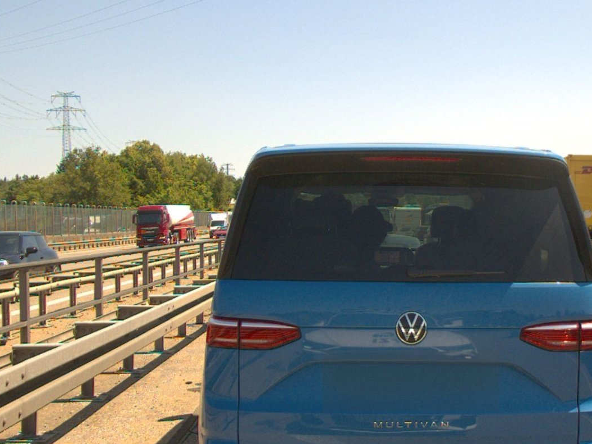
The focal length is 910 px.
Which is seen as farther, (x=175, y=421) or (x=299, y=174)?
(x=175, y=421)

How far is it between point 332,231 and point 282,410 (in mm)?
762

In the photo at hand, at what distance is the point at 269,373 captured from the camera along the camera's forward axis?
381cm

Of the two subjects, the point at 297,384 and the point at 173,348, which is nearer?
the point at 297,384

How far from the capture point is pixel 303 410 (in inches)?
151

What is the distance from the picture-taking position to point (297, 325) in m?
3.77

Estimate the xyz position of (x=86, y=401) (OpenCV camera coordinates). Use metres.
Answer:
(-1.66, 1.36, 7.40)

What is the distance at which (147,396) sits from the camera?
7.65 m

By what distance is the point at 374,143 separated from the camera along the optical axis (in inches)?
172

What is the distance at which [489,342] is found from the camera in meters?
3.72

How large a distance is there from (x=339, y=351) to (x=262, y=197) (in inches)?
28.2

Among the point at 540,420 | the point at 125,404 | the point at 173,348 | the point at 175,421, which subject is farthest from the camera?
the point at 173,348

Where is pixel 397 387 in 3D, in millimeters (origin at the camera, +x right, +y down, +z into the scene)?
(419, 658, 3752)

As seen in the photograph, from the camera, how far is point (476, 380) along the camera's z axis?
3.76 metres

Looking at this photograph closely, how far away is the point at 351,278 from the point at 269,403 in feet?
2.01

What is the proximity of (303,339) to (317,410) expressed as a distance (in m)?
0.31

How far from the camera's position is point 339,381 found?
379 cm

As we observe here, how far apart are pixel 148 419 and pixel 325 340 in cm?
345

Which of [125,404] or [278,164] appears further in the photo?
[125,404]

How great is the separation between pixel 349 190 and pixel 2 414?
2172 millimetres

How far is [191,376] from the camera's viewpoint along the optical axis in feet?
28.4

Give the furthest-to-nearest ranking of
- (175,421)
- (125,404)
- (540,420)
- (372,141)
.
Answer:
1. (125,404)
2. (175,421)
3. (372,141)
4. (540,420)

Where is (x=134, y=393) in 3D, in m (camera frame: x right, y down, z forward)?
(-1.34, 1.37, 7.74)
